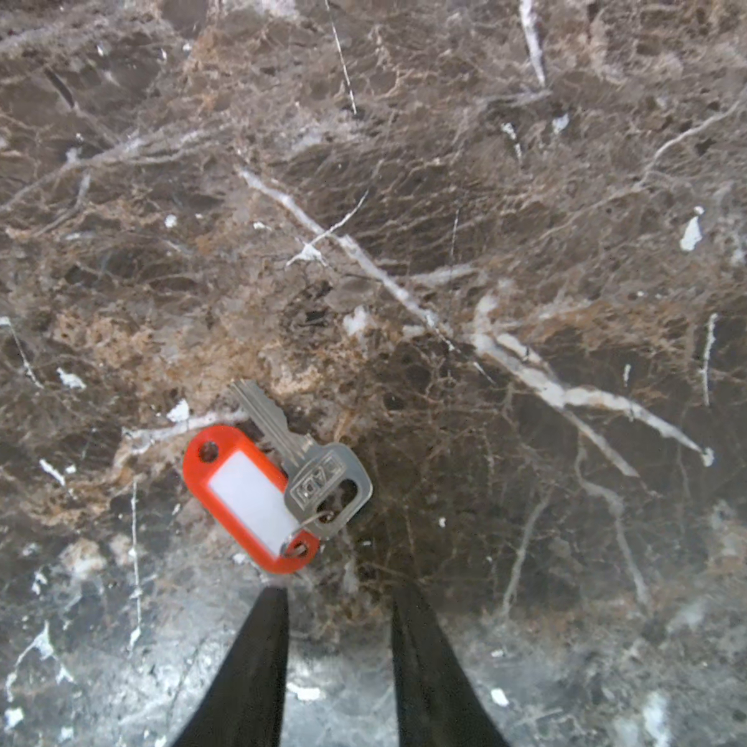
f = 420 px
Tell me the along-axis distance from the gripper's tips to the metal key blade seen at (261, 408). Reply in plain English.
The metal key blade seen at (261, 408) lies ahead of the gripper tips, along the gripper axis, by 4.9 cm.
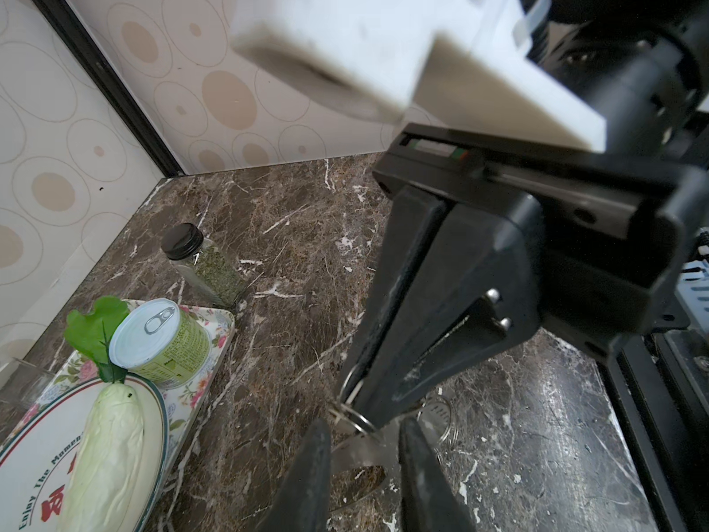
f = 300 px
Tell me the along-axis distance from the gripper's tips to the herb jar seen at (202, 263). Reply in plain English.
The herb jar seen at (202, 263) lies ahead of the gripper tips, along the gripper axis, by 24.5 cm.
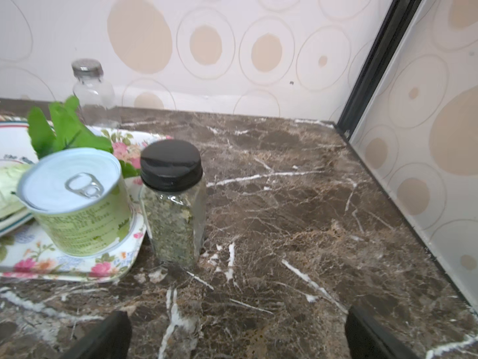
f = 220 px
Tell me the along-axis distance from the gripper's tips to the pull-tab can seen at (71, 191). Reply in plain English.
The pull-tab can seen at (71, 191) lies ahead of the gripper tips, along the gripper axis, by 9.5 cm.
